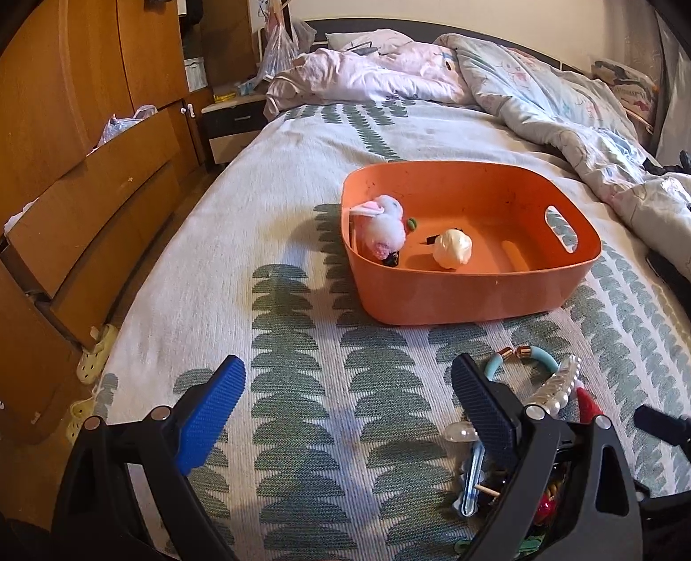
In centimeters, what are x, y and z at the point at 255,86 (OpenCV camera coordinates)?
(-42.8, -93.1, 103.1)

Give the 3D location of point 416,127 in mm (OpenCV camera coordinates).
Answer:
(161, -344, 537)

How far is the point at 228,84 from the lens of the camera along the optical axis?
4.234 ft

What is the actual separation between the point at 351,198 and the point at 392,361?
135mm

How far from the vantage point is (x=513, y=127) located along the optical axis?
56.8cm

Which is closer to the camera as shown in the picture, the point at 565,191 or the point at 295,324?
the point at 295,324

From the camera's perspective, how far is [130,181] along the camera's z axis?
65.5 cm

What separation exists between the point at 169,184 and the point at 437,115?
3.401ft

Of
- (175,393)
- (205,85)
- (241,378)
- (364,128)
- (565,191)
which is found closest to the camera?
(241,378)

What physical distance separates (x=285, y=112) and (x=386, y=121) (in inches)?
16.99

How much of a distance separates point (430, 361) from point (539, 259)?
157 millimetres

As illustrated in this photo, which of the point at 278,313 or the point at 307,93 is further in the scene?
the point at 307,93

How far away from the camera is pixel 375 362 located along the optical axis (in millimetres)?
173

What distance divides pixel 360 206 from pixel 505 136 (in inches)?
23.20

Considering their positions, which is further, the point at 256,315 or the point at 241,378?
the point at 256,315

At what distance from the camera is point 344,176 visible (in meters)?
0.358

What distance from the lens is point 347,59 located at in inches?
27.07

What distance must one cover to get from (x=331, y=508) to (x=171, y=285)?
23.6 cm

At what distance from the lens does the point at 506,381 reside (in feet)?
0.521

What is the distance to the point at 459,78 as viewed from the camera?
76.2cm

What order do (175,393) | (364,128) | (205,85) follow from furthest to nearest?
(205,85), (364,128), (175,393)

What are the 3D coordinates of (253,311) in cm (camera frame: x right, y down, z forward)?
(-7.0, 2.3, 20.0)

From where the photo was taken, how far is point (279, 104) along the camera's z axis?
81.8 cm
